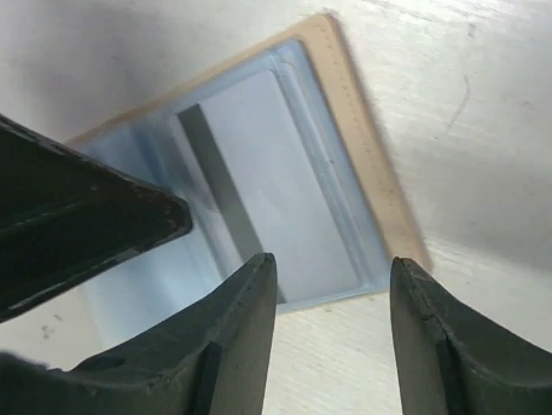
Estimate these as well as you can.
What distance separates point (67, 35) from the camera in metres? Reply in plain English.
0.236 m or so.
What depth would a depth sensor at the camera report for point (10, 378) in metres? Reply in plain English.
0.037 m, roughly.
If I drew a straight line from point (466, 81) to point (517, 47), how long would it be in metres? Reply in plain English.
The distance is about 0.019 m.
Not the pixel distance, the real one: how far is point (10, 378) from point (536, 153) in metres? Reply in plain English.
My estimate is 0.167 m.
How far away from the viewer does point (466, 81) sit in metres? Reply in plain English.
Around 0.168 m.
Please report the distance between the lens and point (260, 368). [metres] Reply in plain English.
Point (260, 368) sits about 0.120 m away.
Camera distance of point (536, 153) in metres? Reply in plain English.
The camera is 0.164 m from point (536, 153).
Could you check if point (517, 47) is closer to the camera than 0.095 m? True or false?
false
